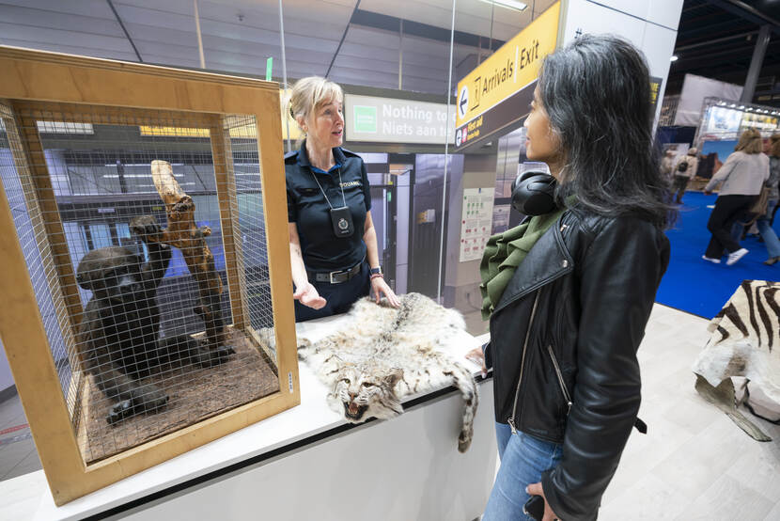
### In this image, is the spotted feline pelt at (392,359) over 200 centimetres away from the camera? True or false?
false

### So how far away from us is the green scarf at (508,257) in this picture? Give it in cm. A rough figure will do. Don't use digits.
ninety-two centimetres

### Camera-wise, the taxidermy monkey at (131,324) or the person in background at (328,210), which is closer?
the taxidermy monkey

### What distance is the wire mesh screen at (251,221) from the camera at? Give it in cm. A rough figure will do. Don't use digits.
ninety-eight centimetres

